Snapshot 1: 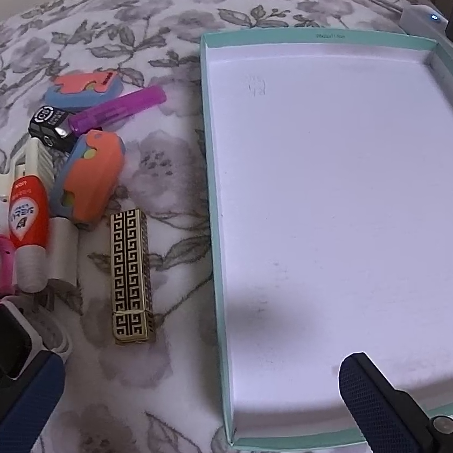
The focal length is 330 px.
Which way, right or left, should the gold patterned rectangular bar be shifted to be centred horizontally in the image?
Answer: Right.
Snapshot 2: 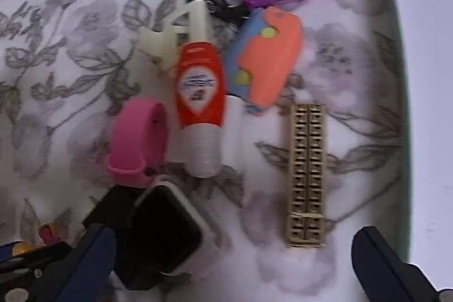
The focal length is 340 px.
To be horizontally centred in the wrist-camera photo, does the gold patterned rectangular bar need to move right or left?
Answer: Left.
